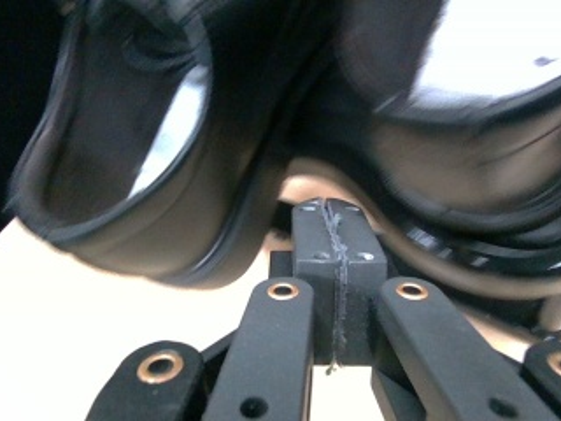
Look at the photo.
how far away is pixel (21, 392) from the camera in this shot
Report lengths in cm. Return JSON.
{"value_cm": 33.4}

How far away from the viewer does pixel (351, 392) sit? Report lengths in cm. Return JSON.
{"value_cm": 23.3}

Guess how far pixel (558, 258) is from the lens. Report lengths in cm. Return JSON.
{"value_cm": 13.1}

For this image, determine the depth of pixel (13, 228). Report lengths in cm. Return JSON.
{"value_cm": 47.8}

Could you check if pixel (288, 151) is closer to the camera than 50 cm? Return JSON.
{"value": true}

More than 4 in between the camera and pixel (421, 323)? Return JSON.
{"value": false}

